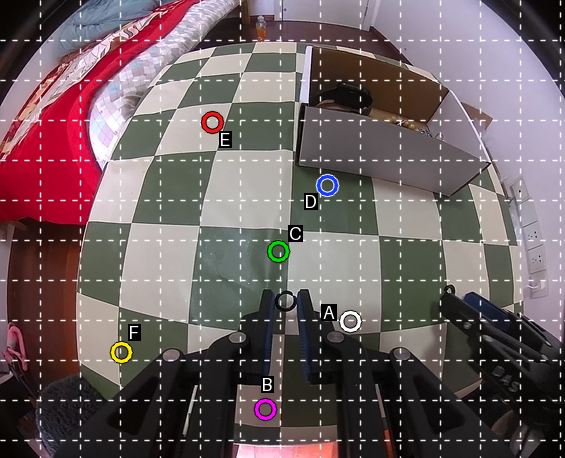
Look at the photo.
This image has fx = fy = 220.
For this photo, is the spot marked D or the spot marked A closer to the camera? the spot marked A
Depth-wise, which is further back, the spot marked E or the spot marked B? the spot marked E
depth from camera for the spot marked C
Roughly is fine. 17 cm
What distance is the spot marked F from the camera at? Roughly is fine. 14 cm
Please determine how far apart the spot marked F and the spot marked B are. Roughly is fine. 14 cm
